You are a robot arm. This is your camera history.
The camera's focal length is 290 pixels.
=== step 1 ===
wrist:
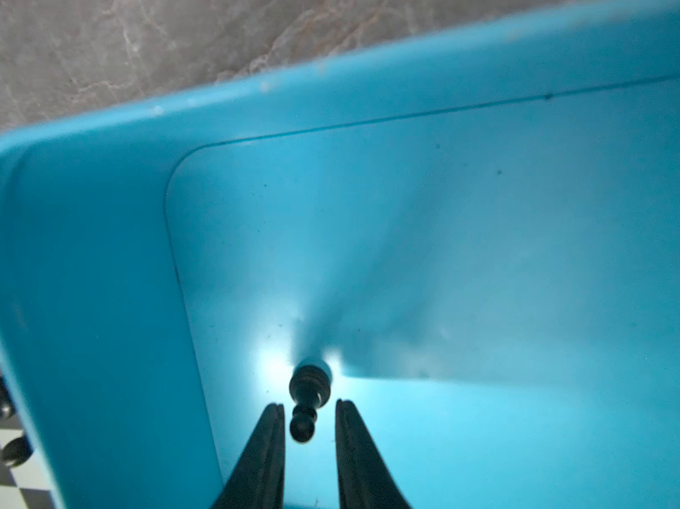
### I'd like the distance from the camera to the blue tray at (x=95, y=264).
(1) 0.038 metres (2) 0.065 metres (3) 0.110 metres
(2)

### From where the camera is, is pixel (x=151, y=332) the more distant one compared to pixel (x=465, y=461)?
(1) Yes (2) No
(2)

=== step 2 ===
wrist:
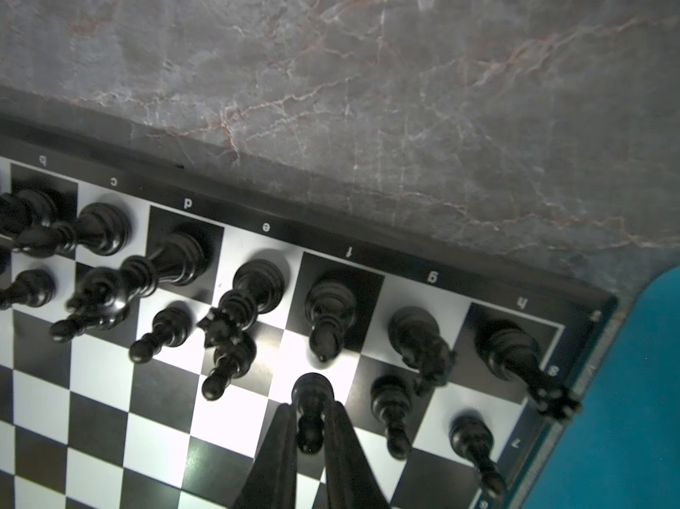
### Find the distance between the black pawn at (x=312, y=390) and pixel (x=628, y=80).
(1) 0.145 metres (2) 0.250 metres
(1)

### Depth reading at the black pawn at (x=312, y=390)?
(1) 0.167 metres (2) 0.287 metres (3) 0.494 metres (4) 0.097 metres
(4)

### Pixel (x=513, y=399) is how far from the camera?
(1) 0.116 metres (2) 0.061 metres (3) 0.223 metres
(1)

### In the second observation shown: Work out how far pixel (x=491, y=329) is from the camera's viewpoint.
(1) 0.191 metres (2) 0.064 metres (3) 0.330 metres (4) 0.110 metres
(4)

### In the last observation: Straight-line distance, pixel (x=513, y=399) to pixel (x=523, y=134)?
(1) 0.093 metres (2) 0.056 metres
(1)

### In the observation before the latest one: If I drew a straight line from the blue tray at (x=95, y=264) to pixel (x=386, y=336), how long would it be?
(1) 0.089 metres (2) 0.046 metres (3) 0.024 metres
(1)

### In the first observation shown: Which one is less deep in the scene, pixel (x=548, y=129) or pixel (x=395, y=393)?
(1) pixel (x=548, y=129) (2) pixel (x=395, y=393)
(1)

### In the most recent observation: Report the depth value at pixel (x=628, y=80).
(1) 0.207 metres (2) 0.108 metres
(2)

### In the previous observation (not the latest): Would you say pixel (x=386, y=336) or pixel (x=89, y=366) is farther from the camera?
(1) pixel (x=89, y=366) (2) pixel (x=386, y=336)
(2)

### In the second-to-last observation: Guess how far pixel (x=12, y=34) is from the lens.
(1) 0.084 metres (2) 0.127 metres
(1)

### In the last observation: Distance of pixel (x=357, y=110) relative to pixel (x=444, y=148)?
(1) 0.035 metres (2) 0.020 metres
(1)

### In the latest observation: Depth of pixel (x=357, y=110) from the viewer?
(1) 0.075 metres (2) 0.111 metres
(2)

